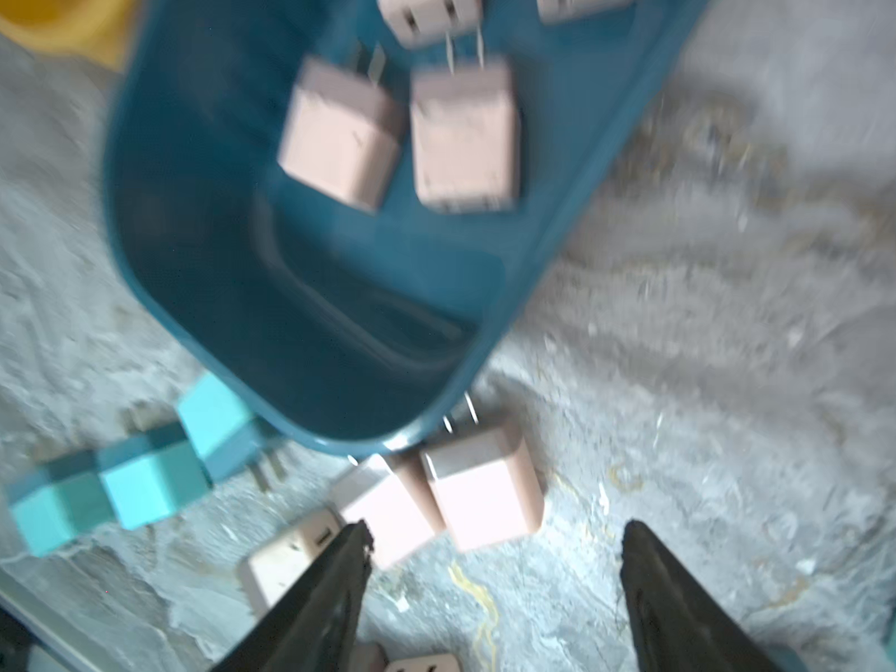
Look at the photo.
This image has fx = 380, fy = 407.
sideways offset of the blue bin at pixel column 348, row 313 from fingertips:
Left by 8 cm.
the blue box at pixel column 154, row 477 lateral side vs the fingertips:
Left.
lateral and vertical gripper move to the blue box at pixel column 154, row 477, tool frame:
Left by 19 cm / down by 7 cm.
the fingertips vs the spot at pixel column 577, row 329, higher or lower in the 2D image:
Lower.
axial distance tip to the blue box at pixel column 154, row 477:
9 cm.
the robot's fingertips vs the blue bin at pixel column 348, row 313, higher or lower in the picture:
Lower.
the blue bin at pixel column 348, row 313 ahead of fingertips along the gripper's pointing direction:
12 cm.
